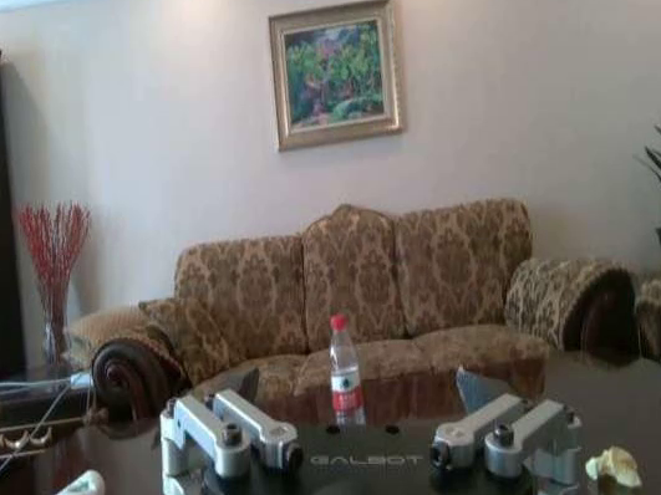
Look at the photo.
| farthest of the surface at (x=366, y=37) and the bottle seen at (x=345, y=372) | the surface at (x=366, y=37) |
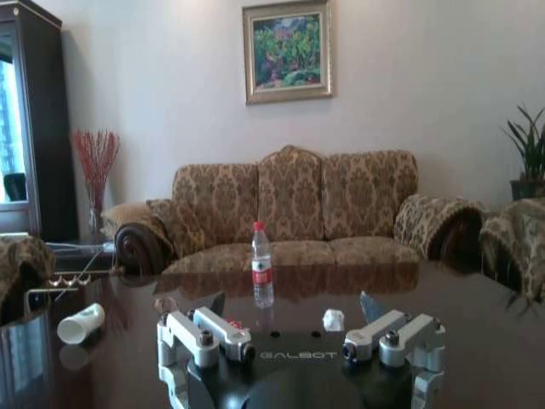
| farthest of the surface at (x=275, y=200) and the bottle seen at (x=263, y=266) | the surface at (x=275, y=200) |
